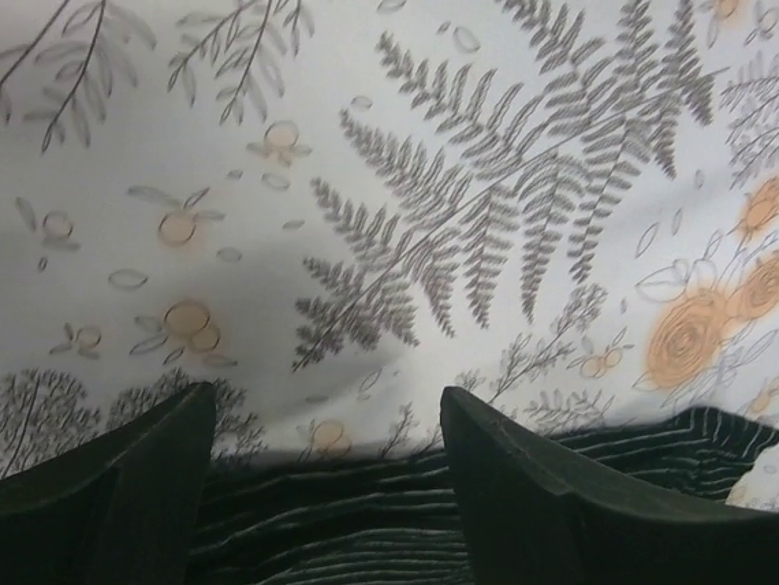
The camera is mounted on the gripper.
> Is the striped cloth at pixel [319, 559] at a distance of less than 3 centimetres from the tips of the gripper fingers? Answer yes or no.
no
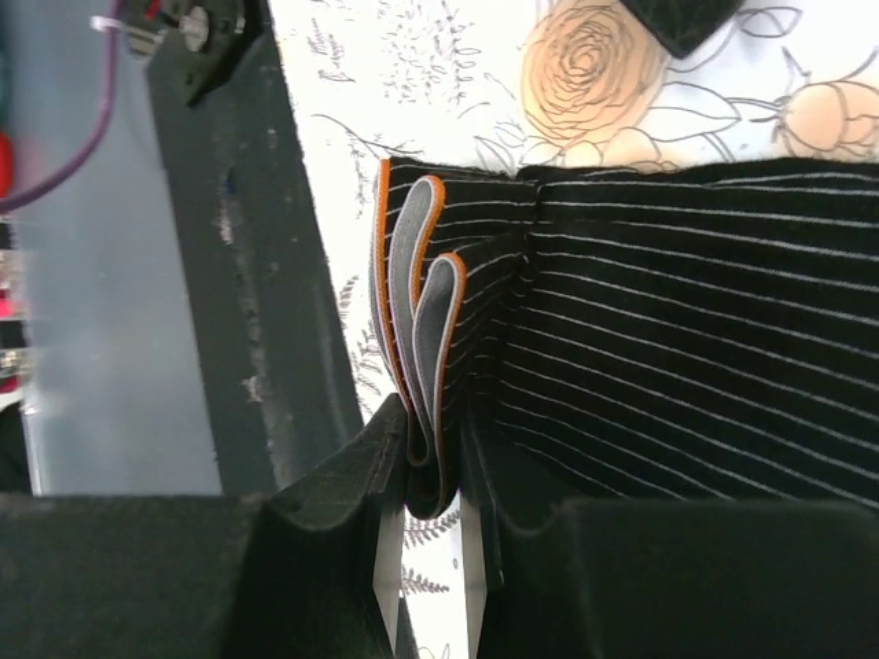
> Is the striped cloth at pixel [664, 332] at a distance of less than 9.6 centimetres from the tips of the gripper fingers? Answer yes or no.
yes
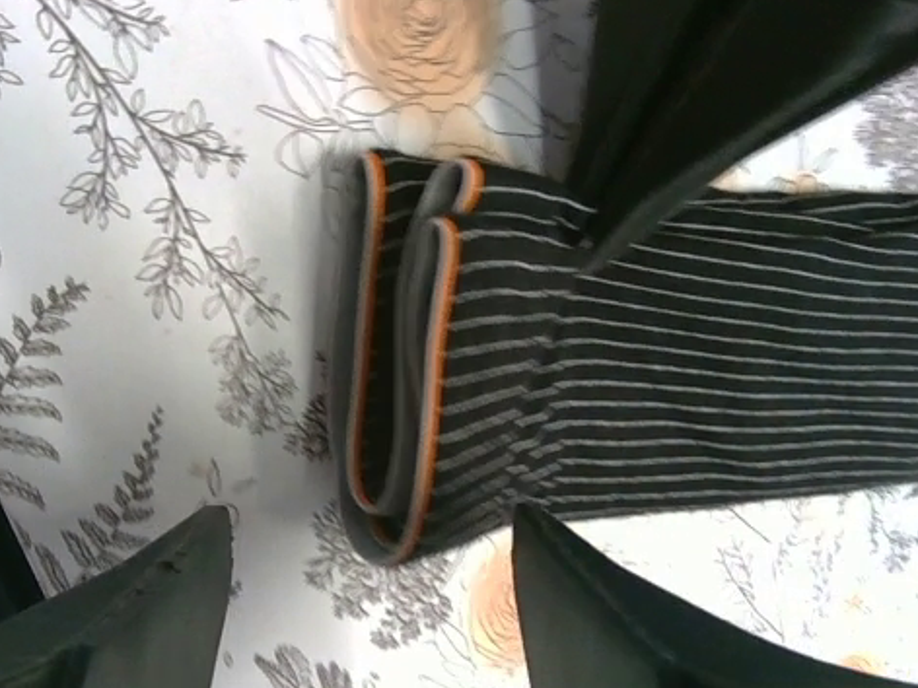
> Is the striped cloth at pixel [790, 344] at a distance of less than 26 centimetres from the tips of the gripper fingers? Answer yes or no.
yes
